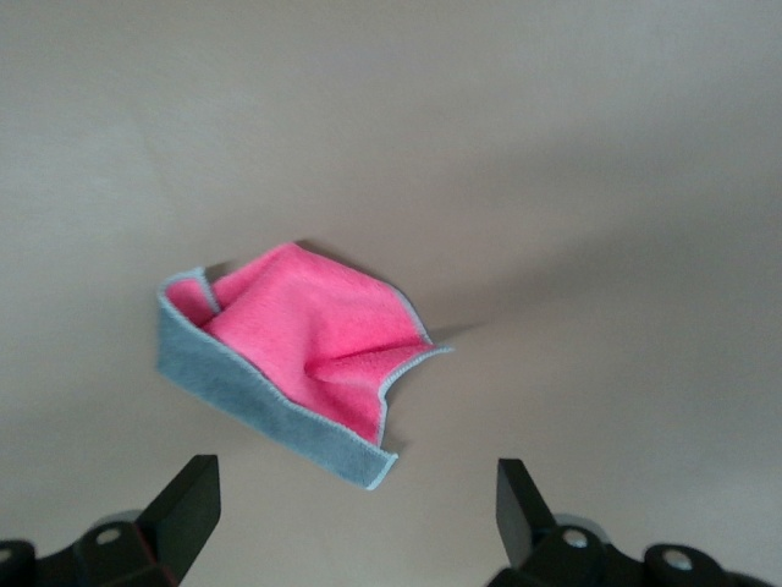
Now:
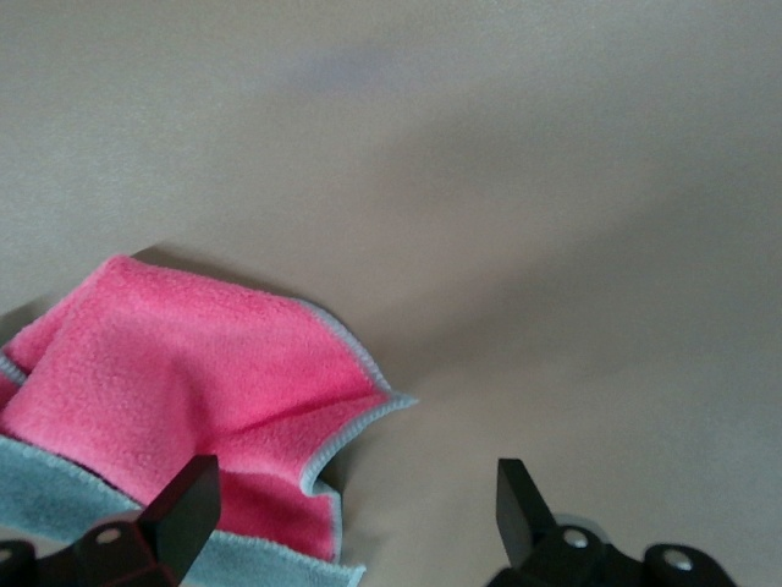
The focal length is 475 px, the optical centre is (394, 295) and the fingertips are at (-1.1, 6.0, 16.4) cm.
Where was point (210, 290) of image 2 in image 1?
[341, 270]
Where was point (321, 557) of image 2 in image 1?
[374, 443]
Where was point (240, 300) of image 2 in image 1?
[356, 278]
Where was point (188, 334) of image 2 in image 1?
[321, 294]
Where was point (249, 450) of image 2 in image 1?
[341, 370]
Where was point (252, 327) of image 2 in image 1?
[359, 295]
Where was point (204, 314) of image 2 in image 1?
[336, 284]
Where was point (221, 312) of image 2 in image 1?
[345, 284]
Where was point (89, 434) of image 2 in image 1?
[264, 343]
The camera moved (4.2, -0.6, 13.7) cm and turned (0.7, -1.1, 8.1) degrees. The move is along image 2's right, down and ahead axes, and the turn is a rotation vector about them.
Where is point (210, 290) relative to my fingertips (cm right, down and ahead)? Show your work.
In image 1: (341, 270)
Lens distortion: small
With the camera's turn undone = (341, 270) rotated by (-0.7, 1.1, -8.1) degrees = (348, 283)
Parallax in x = 348 − 210 = 138 px
Pixels from centre = 348 − 394 = -46 px
Depth = (focal length × move right − pixels from centre × move ahead) ÷ parallax = (475 × 4.2 − (-46) × 13.7) ÷ 138 = (1995 − (-630.2)) ÷ 138 = 2625.2 ÷ 138 = 19.0 cm
Right of the camera = (x − centre x) × depth ÷ focal length = (210 − 394) × 19.0 ÷ 475 = -7.4 cm
Down from the camera = (y − centre y) × depth ÷ focal length = (290 − 295) × 19.0 ÷ 475 = -0.2 cm
From the fingertips = (right, down, depth) − fingertips = (-7.4, -0.2, 19.0) − (-1.1, 6.0, 16.4) = (-6.3, -6.2, 2.6) cm
Would closing now pinch that exact spot? no
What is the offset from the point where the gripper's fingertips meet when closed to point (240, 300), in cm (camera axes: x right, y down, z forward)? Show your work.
In image 1: (356, 278)
Lens distortion: small
With the camera's turn undone = (356, 278) rotated by (-0.7, 1.1, -8.1) degrees = (364, 289)
Parallax in x = 364 − 240 = 124 px
Pixels from centre = 364 − 394 = -30 px
Depth = (focal length × move right − pixels from centre × move ahead) ÷ parallax = (475 × 4.2 − (-30) × 13.7) ÷ 124 = (1995 − (-411)) ÷ 124 = 2406 ÷ 124 = 19.4 cm
Right of the camera = (x − centre x) × depth ÷ focal length = (240 − 394) × 19.4 ÷ 475 = -6.3 cm
Down from the camera = (y − centre y) × depth ÷ focal length = (300 − 295) × 19.4 ÷ 475 = 0.2 cm
From the fingertips = (right, down, depth) − fingertips = (-6.3, 0.2, 19.4) − (-1.1, 6.0, 16.4) = (-5.2, -5.8, 3.0) cm
Would closing now pinch that exact spot? no
